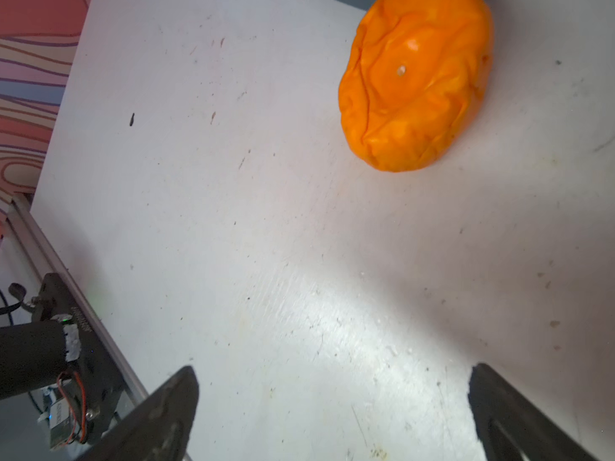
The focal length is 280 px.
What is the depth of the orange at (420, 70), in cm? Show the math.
Physical span ≈ 6.3 cm
Edges: (351, 49), (484, 91)
Span in pixels = √((484 − 351)² + (91 − 49)²) = 139 px
Distance = focal length × physical span ÷ span in pixels = 280 × 6.3 ÷ 139 = 12.7 cm
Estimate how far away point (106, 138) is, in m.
0.332
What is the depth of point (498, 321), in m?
0.137
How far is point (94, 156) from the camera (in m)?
0.341
